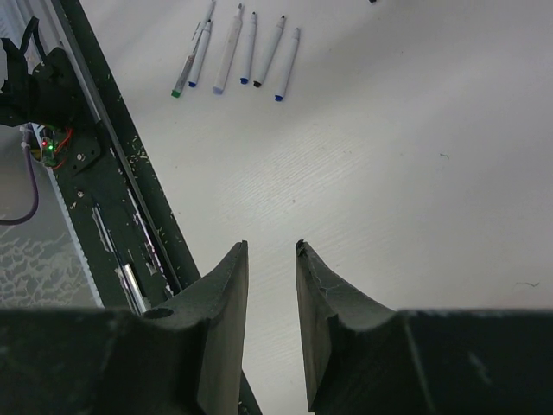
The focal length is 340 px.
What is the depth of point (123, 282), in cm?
45.7
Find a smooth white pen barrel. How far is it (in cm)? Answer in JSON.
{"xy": [271, 47], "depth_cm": 39.0}
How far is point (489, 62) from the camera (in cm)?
31.5
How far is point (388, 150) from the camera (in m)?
0.345
